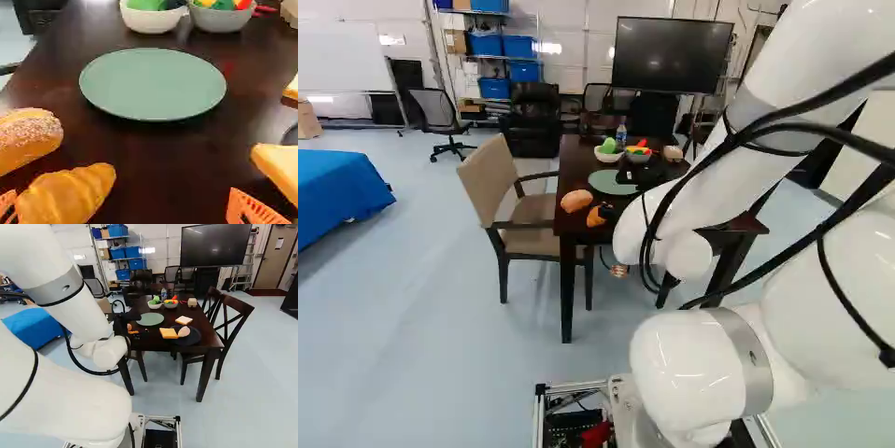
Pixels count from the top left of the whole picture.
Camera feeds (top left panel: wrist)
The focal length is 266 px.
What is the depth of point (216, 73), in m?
0.49
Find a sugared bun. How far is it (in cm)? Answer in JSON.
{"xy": [4, 145], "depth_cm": 29.5}
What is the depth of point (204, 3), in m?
0.67
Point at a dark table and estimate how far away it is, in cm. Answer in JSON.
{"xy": [147, 191], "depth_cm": 30.3}
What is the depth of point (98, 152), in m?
0.35
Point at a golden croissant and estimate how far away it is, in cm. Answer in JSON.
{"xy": [60, 210], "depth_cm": 24.0}
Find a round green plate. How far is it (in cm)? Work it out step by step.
Pixel: (155, 84)
Edges: (79, 85), (226, 85)
Span in pixels = 226 - 79 = 147 px
Actual span ≈ 25.0 cm
Depth = focal length · actual span / span in pixels = 266 · 25.0 / 147 = 45.2 cm
